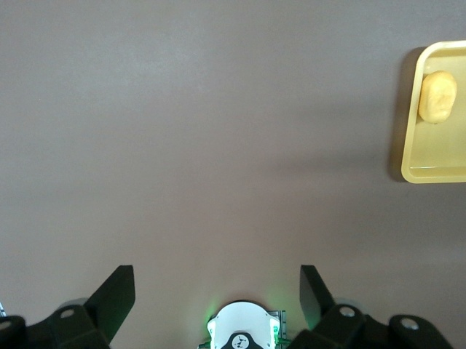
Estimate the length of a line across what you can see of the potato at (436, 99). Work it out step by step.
True size ≈ 9.3 cm
Edges: (433, 123), (442, 70)
Size in pixels = √((442 - 433)² + (123 - 70)²) = 54 px
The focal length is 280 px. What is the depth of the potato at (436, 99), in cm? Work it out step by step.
Depth = focal length × true size / size in pixels = 280 × 9.3 / 54 = 48.2 cm
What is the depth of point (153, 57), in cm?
53.9
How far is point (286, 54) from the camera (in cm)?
52.5
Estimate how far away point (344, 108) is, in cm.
54.9
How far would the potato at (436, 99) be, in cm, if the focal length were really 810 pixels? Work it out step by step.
Depth = focal length × true size / size in pixels = 810 × 9.3 / 54 = 139.5 cm
